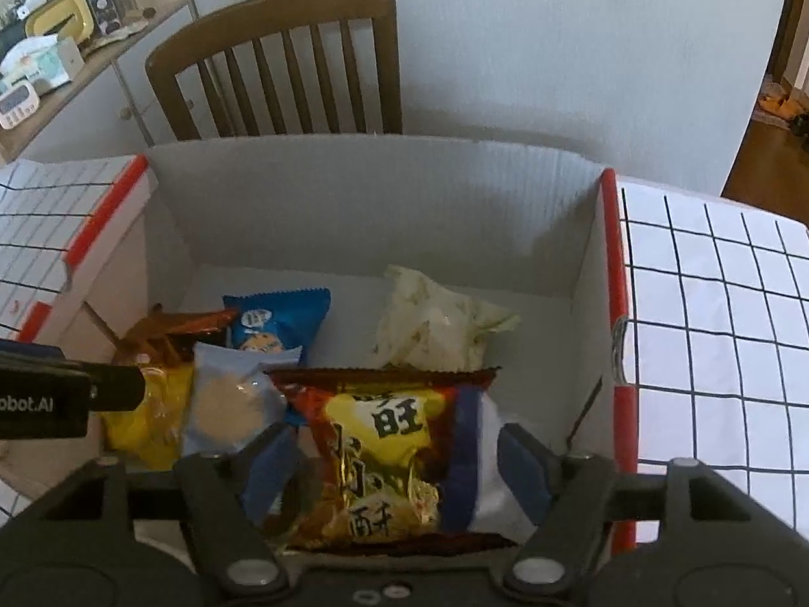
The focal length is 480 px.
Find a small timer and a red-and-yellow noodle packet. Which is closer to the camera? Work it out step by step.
Small timer: pixel (19, 101), depth ≈ 54.0 cm
Red-and-yellow noodle packet: pixel (381, 427), depth ≈ 19.5 cm
Depths: 19.5 < 54.0
Answer: red-and-yellow noodle packet
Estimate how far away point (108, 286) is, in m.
0.251
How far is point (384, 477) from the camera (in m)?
0.188
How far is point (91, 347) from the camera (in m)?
0.241
